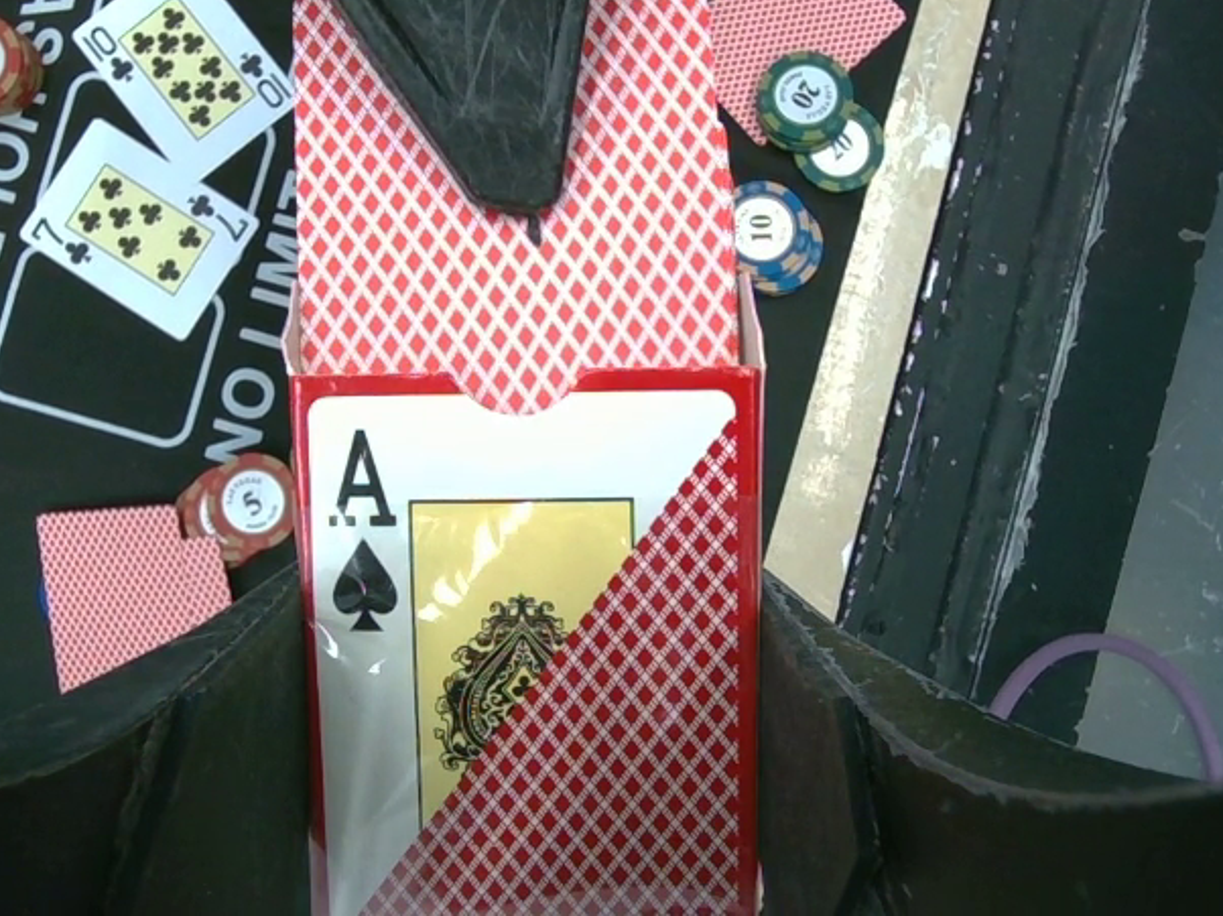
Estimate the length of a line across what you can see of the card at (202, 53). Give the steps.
Physical size ≈ 6.2 cm
Endpoints: (131, 111), (242, 22)
Size in pixels = √((242 - 131)² + (111 - 22)²) = 142 px
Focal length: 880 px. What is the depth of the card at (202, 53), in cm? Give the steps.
Distance from the camera = focal length · physical size / size in pixels = 880 · 6.2 / 142 = 38.4 cm
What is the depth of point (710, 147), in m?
0.122
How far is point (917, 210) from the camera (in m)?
0.378
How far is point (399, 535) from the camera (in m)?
0.119
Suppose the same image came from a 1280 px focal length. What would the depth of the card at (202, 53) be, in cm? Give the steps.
Distance from the camera = focal length · physical size / size in pixels = 1280 · 6.2 / 142 = 55.9 cm
